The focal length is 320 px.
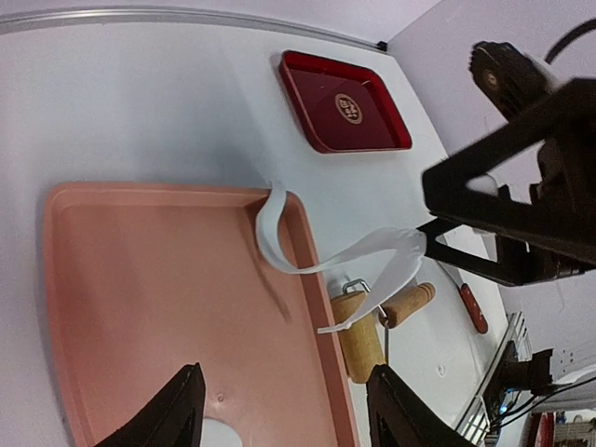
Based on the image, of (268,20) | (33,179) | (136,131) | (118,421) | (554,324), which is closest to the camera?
(118,421)

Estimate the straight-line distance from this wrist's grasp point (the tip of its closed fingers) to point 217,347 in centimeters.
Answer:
16.0

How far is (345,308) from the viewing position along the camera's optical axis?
11.78 inches

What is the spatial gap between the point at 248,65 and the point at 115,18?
0.18m

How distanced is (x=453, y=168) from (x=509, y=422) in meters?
0.68

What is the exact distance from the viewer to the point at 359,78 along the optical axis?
0.52 meters

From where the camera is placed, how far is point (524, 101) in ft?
0.45

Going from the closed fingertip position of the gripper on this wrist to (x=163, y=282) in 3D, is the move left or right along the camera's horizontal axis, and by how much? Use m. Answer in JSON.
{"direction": "left", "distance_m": 0.098}

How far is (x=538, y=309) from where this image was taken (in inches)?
22.42

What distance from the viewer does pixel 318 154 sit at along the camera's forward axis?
0.39 meters

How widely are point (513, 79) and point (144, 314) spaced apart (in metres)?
0.29

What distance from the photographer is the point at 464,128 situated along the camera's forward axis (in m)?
0.63

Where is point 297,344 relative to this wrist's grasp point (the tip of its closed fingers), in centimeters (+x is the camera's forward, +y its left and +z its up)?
(18.1, -0.6, -6.4)

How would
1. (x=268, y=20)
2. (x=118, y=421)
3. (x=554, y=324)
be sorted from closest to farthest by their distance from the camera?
(x=118, y=421)
(x=268, y=20)
(x=554, y=324)

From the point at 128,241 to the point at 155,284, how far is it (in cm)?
3.9

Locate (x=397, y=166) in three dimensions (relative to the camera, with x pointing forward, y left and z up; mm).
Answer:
(497, -176, 84)

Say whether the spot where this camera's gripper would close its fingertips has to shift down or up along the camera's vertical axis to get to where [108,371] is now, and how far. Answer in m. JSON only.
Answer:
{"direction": "down", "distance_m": 0.057}

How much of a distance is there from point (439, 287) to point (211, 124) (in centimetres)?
41.1

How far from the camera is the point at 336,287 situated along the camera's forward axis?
34.4 cm

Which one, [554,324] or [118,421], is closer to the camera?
[118,421]

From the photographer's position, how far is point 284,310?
279 mm

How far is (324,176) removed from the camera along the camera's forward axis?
0.39m

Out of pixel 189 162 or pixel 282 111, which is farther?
pixel 282 111

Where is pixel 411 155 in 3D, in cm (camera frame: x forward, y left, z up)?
(54.0, -21.9, 11.3)

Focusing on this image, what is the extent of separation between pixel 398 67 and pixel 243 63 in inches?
17.90

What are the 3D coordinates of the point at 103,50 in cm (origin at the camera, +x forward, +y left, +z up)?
(26.7, 20.0, 17.9)

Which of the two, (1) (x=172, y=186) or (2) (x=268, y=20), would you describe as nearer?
(1) (x=172, y=186)
